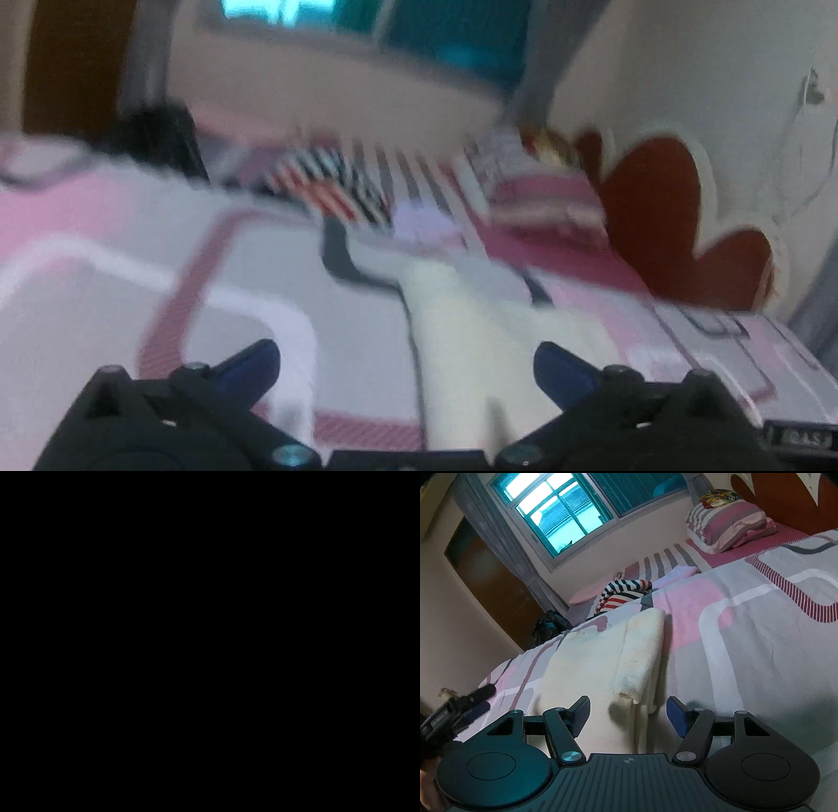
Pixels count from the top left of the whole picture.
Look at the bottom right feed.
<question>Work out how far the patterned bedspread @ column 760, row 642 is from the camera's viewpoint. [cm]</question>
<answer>17.4 cm.</answer>
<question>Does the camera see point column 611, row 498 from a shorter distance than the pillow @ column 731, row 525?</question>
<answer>No.</answer>
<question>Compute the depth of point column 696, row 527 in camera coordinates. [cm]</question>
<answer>112.4 cm.</answer>
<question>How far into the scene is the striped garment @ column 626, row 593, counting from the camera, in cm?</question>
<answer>83.1 cm.</answer>
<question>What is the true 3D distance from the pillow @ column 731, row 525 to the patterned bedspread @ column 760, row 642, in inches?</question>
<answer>42.6 in.</answer>
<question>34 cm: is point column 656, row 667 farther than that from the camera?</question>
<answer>No.</answer>
